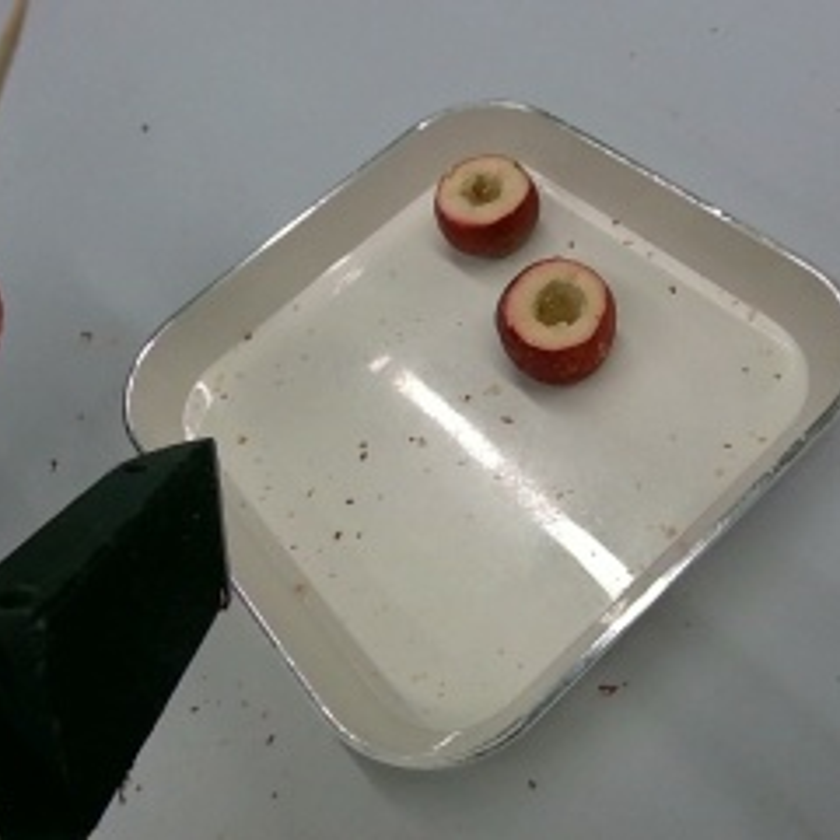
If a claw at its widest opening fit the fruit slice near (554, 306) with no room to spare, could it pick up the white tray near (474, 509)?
no
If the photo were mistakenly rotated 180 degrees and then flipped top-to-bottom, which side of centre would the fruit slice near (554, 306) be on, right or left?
left
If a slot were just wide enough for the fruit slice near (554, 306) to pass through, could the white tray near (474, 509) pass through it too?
no
